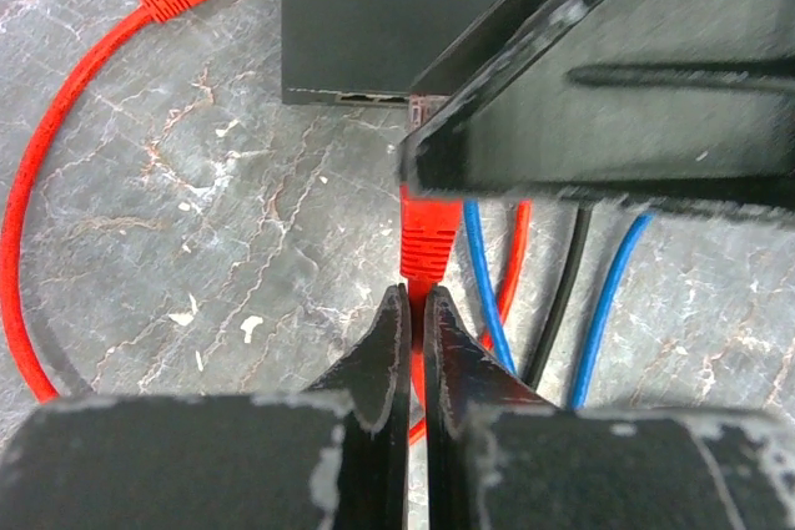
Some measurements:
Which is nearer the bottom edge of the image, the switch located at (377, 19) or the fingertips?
the fingertips

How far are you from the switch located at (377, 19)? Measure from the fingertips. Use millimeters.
109mm

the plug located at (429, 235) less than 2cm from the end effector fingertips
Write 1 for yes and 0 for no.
0

